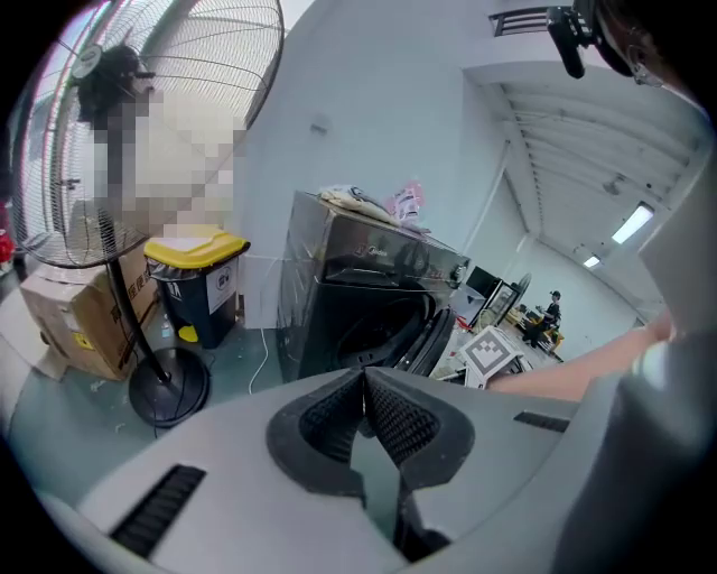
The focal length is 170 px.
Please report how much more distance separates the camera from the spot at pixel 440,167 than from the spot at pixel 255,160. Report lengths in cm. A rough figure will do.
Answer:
Approximately 49 centimeters.
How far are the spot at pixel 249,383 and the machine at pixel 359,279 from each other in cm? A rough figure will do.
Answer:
Approximately 77 centimeters.
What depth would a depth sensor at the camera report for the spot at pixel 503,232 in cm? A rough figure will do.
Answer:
Approximately 255 centimeters.
